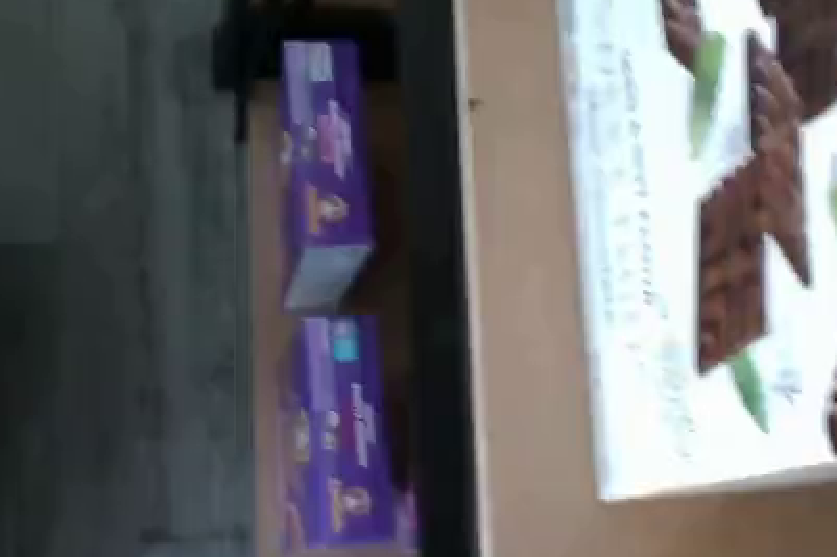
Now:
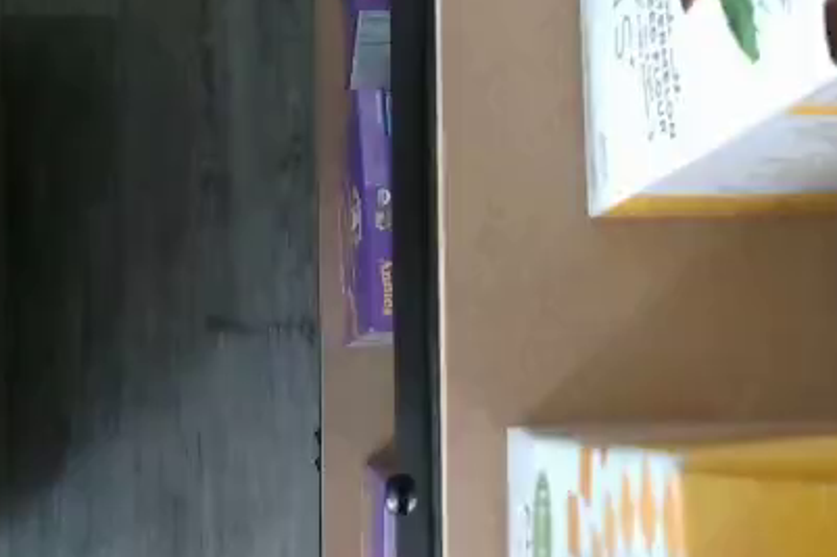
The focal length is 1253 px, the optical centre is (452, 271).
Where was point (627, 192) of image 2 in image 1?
[642, 491]
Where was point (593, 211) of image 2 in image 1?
[604, 495]
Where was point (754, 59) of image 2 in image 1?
[765, 431]
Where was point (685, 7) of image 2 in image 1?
[700, 375]
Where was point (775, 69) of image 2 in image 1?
[784, 443]
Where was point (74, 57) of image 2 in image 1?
[13, 282]
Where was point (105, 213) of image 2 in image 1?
[41, 432]
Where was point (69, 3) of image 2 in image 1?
[10, 230]
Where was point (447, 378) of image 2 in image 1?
out of view
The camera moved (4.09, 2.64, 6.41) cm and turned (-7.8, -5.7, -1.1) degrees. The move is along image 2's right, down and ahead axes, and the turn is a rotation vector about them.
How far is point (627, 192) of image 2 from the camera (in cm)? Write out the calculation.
In image 1: (642, 491)
Lens distortion: small
With the camera's turn undone = (642, 491) rotated by (7.8, 5.7, 1.1) degrees = (766, 326)
Parallax in x = 766 − 627 = 139 px
Pixels from centre = 766 − 452 = 314 px
Depth = (focal length × move right − pixels from centre × move ahead) ÷ parallax = (1253 × 4.09 − 314 × 6.41) ÷ 139 = (5124.77 − 2012.74) ÷ 139 = 3112.03 ÷ 139 = 22.4 cm
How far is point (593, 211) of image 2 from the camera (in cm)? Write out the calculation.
In image 1: (604, 495)
Lens distortion: small
With the camera's turn undone = (604, 495) rotated by (7.8, 5.7, 1.1) degrees = (727, 328)
Parallax in x = 727 − 593 = 134 px
Pixels from centre = 727 − 452 = 275 px
Depth = (focal length × move right − pixels from centre × move ahead) ÷ parallax = (1253 × 4.09 − 275 × 6.41) ÷ 134 = (5124.77 − 1762.75) ÷ 134 = 3362.02 ÷ 134 = 25.1 cm
